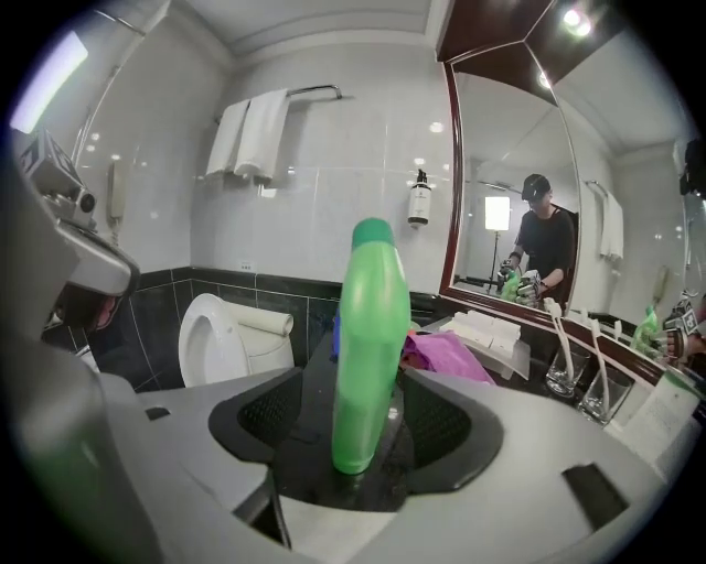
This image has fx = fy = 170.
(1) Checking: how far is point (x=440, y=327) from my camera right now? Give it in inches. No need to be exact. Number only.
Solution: 15
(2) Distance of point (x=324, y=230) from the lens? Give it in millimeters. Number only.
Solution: 550
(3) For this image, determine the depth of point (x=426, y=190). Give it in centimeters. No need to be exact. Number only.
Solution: 42
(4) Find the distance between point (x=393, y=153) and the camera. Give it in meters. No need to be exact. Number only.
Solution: 0.47
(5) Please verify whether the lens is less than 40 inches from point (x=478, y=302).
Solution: Yes.
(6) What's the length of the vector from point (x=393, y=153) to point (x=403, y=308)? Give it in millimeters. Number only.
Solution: 611
